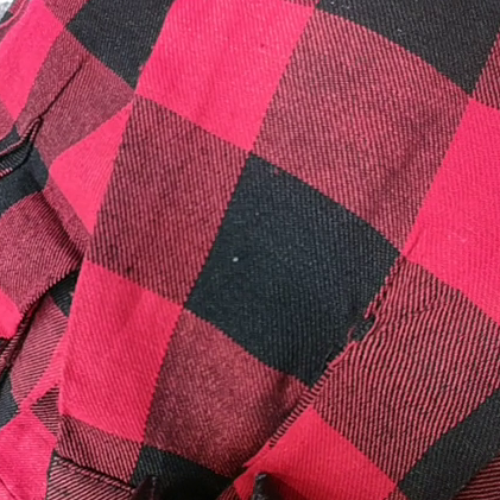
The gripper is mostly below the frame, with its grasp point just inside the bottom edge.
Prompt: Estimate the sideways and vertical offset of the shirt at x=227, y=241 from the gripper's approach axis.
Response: right: 0.5cm, up: 5.8cm

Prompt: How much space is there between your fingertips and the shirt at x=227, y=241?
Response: 6.2cm

